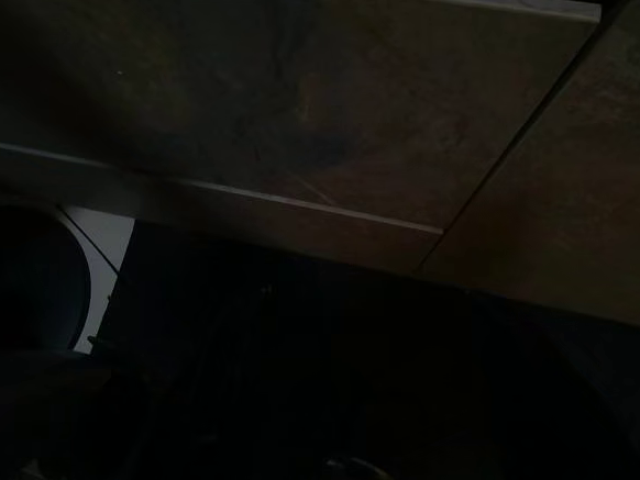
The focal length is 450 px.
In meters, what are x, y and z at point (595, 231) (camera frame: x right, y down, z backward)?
(0.184, -0.006, -0.287)

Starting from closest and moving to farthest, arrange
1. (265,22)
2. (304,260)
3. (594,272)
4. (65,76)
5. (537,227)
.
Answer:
1. (265,22)
2. (65,76)
3. (537,227)
4. (594,272)
5. (304,260)

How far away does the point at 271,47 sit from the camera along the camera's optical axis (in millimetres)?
180

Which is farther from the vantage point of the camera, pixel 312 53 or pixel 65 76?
pixel 65 76

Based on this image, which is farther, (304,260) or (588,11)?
(304,260)

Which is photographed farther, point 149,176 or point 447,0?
point 149,176

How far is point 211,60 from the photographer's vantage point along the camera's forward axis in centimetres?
20.0

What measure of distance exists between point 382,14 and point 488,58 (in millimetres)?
42

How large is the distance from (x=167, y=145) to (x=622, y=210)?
11.74 inches

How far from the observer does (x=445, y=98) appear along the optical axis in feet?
0.608

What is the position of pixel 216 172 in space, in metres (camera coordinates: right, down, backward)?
(-0.083, -0.054, -0.354)

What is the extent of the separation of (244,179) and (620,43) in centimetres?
26.7

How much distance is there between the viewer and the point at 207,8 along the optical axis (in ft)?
0.545

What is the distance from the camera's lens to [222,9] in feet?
0.540

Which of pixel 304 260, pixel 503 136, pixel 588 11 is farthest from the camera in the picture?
pixel 304 260

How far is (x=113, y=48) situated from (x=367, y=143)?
5.27 inches

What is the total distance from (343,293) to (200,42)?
49.6cm

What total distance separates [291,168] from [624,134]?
0.194 m

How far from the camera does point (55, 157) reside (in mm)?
426

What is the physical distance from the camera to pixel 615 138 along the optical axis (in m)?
0.184

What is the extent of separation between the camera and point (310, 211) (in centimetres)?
39.9

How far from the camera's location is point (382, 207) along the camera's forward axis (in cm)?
34.0

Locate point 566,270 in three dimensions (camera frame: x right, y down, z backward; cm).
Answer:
(22.6, 2.8, -39.4)
